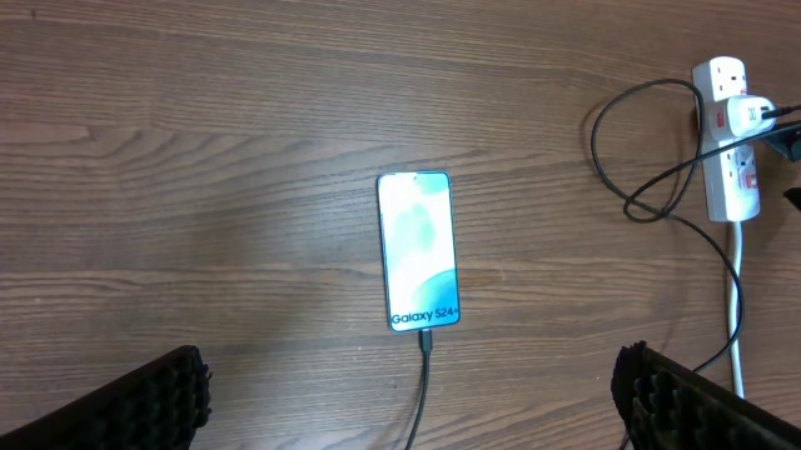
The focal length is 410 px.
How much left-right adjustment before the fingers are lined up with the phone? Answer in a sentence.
The left-right offset of the phone with respect to the end effector is 2.0 cm to the right.
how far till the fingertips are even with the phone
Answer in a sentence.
The phone lies ahead of the gripper tips, along the gripper axis, by 27.6 cm.
